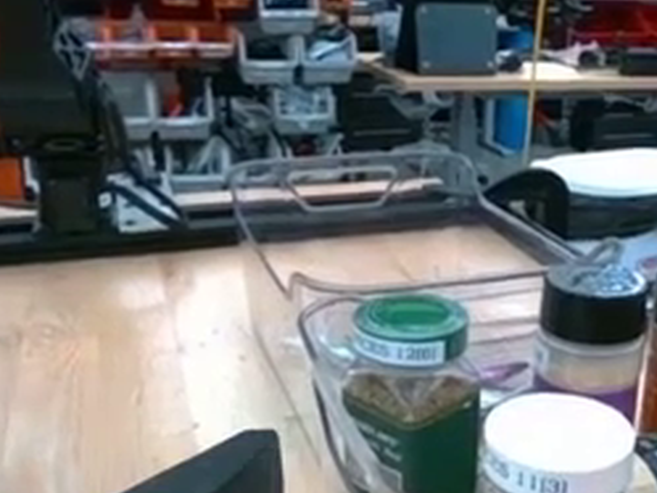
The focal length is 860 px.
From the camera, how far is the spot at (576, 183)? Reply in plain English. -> Roughly 1.967 meters from the viewpoint.
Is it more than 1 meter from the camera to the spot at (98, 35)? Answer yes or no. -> Yes.
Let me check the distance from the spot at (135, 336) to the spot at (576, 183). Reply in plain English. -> My estimate is 1.563 meters.
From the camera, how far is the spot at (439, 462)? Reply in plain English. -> Close to 0.316 meters.
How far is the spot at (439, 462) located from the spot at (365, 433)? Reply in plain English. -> Estimated: 0.031 meters.
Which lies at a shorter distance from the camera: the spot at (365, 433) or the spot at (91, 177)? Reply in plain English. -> The spot at (365, 433) is closer to the camera.
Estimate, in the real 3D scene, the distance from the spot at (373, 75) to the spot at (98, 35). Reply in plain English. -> roughly 0.733 meters
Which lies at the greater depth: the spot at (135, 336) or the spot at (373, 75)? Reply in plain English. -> The more distant is the spot at (373, 75).
